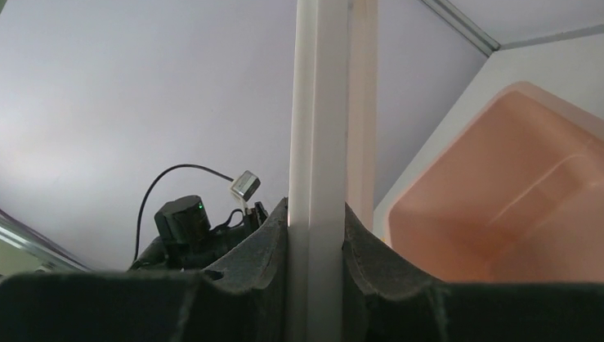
Find the distance between the spot at (84,45) and the spot at (337,323). Measure in cm. Reply in plain English. -> Somewhere around 92 centimeters.
Find the distance between the spot at (166,269) and the spot at (513,14). Measure in cm. Reply in plain English. -> Somewhere around 76 centimeters.
Find the distance between the spot at (70,185) and the spot at (341,60). Measure in cm. Reply in plain English. -> Somewhere around 97 centimeters.
Along the viewing direction, how far away is the spot at (337,323) in cm? Reply in plain English. -> Looks like 9 centimeters.
What's the distance from my viewpoint to the spot at (166,269) in cm? Reply in plain English. -> 54 centimeters, roughly.
quick check: the spot at (70,185) or the spot at (341,60) closer to cam? Reply in plain English. -> I'd say the spot at (341,60).
Is the spot at (513,14) or the spot at (84,45) the nearer one? Reply in plain English. -> The spot at (513,14) is nearer the lens.
For this image, is the spot at (13,210) less than 200 centimeters away from the camera? -> Yep.
